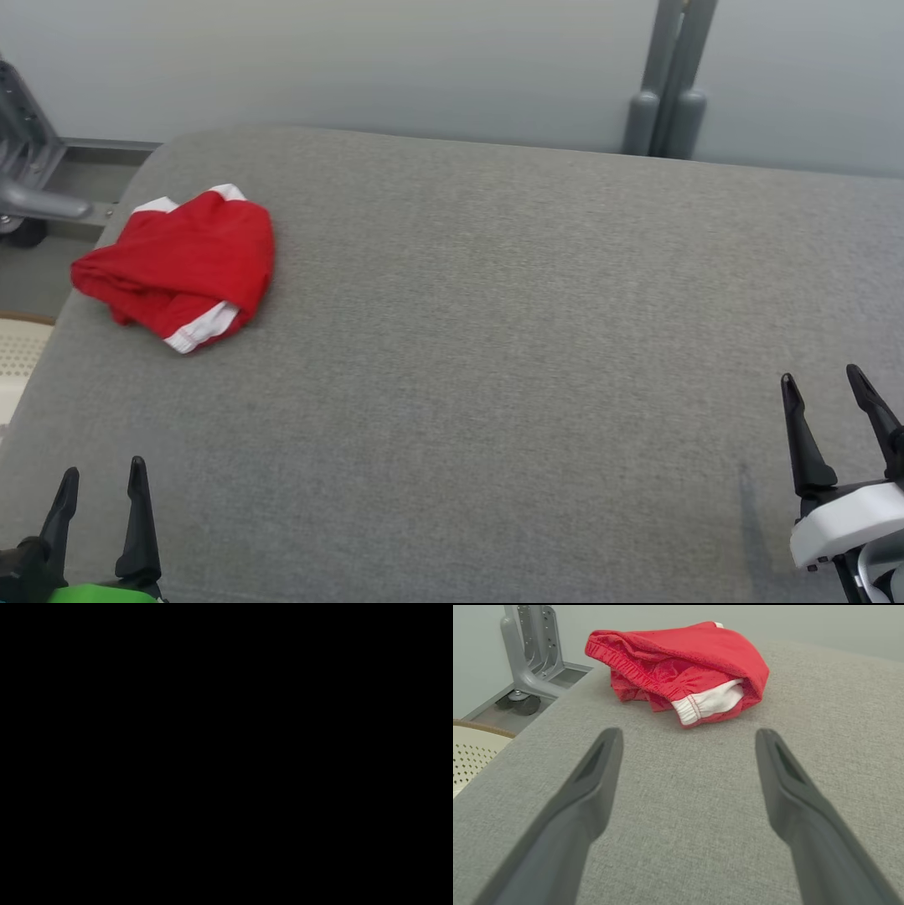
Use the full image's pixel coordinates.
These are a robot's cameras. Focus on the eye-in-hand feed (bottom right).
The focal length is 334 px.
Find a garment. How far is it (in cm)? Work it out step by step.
Location: (679, 667)
Edges: (611, 681), (767, 669)
Apparent size = sqrt((767 - 611)^2 + (681 - 669)^2) = 156 px
Actual size: about 14.8 cm
Depth = focal length * actual size / apparent size = 334 * 14.8 / 156 = 31.7 cm
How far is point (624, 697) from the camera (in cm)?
32.2
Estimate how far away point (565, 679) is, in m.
0.955
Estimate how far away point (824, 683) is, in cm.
37.2
